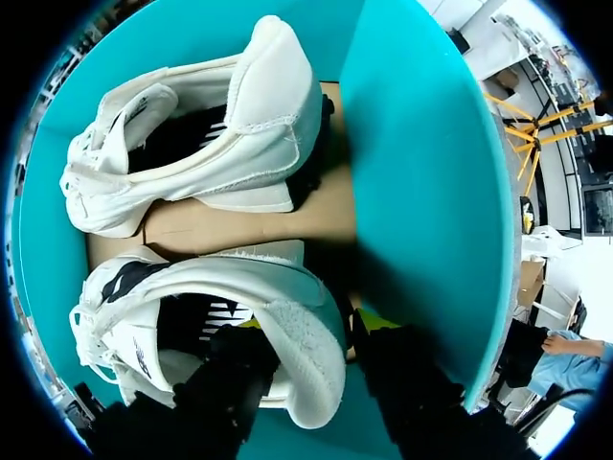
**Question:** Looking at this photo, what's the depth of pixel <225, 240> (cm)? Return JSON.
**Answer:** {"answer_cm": 16}

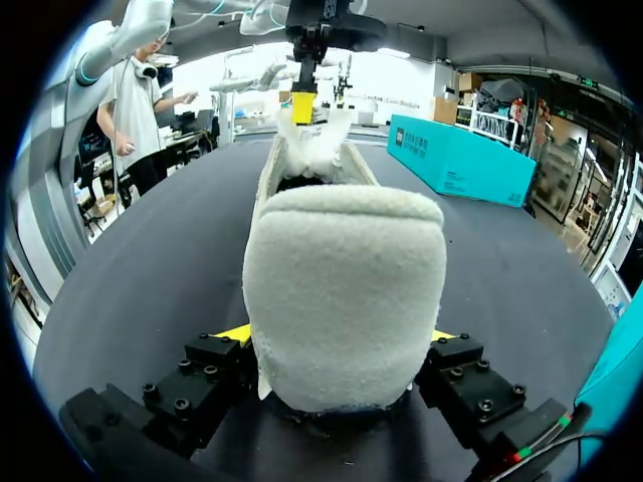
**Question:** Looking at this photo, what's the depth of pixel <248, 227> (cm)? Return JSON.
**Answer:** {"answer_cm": 24}

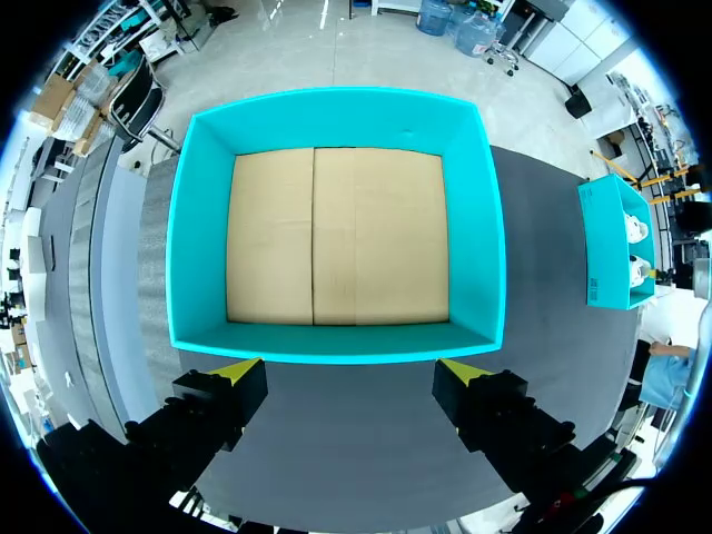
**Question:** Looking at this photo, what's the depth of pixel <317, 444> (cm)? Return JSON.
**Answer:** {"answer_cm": 34}

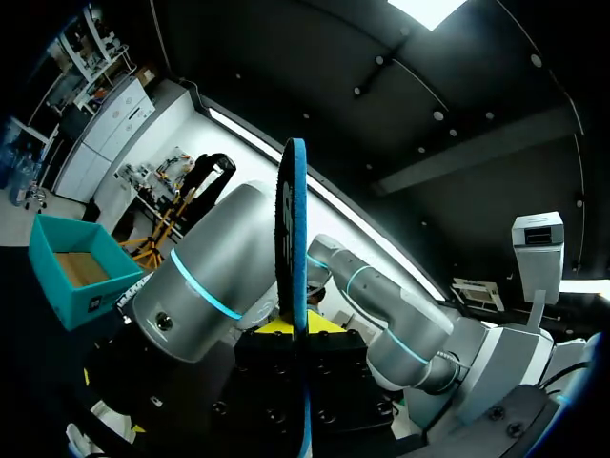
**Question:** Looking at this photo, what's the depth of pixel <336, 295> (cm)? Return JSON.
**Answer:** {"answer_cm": 332}

